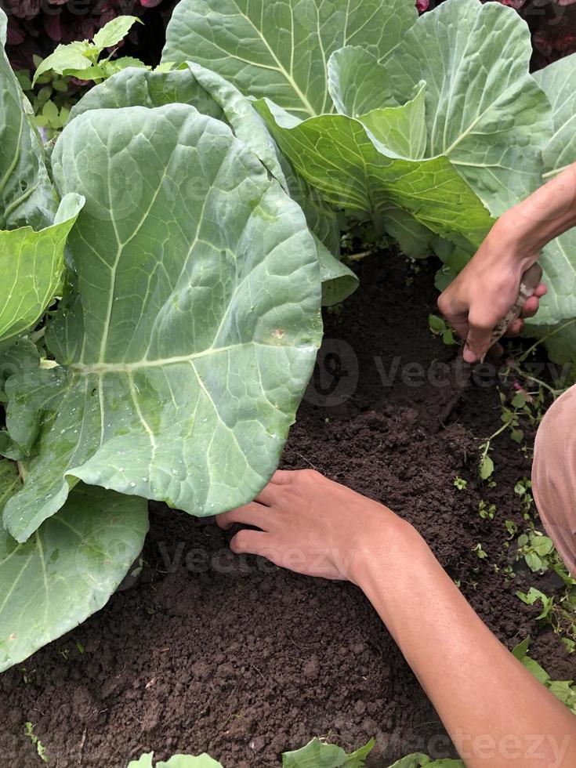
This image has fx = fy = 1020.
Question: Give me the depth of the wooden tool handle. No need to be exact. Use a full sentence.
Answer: In camera coordinates, the wooden tool handle has a depth of 38 inches.

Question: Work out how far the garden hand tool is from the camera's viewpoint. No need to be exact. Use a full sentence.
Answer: Measured from the camera, the garden hand tool is 39 inches away.

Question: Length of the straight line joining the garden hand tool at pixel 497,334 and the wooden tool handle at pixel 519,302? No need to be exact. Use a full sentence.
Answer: The segment joining the garden hand tool at pixel 497,334 and the wooden tool handle at pixel 519,302 has a length of 2 inches.

